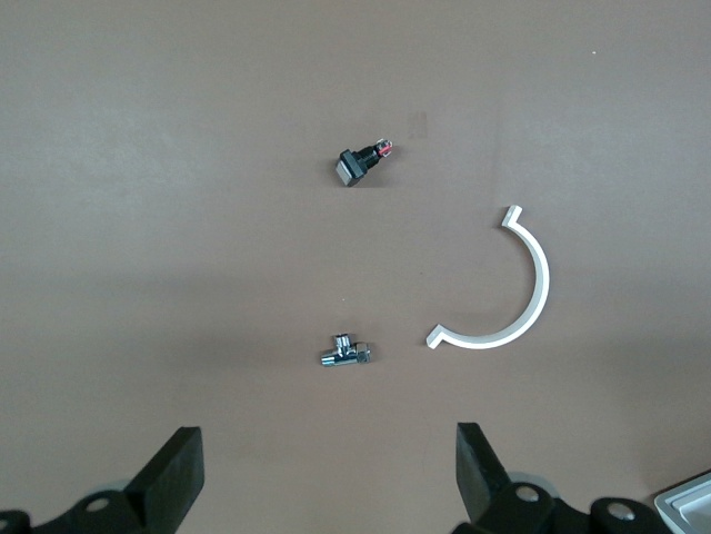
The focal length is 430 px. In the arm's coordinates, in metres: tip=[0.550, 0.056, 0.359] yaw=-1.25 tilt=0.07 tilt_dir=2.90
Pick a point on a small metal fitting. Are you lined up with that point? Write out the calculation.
Small metal fitting: at (344, 354)
Where the gripper would land: (361, 278)
Error right in the image ~ -0.022 m
Error up in the image ~ -0.091 m
Image right, in the arm's axes = (cos(yaw), sin(yaw)) = (cos(-1.25), sin(-1.25)) = (0.315, -0.949)
Image up, in the arm's axes = (-sin(yaw), cos(yaw)) = (0.949, 0.315)
Move = error right * image right + error up * image up = -0.022 * (0.315, -0.949) + (-0.091) * (0.949, 0.315) = (-0.093, -0.008) m
Target = tip + move = (0.550, 0.056) + (-0.093, -0.008) = (0.457, 0.048) m
Length of the move = sqrt((-0.093)**2 + (-0.008)**2) = 0.093 m
Lined up (within 0.02 m)? 0.093 >= 0.02, so no
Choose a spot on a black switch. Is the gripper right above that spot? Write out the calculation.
Black switch: at (361, 162)
Where the gripper would land: (361, 278)
Error right in the image ~ 0.004 m
Error up in the image ~ 0.135 m
Image right, in the arm's axes = (cos(yaw), sin(yaw)) = (cos(-1.25), sin(-1.25)) = (0.315, -0.949)
Image up, in the arm's axes = (-sin(yaw), cos(yaw)) = (0.949, 0.315)
Move = error right * image right + error up * image up = 0.004 * (0.315, -0.949) + 0.135 * (0.949, 0.315) = (0.129, 0.039) m
Target = tip + move = (0.550, 0.056) + (0.129, 0.039) = (0.679, 0.095) m
Length of the move = sqrt(0.129**2 + 0.039**2) = 0.135 m
Lined up (within 0.02 m)? 0.135 >= 0.02, so no
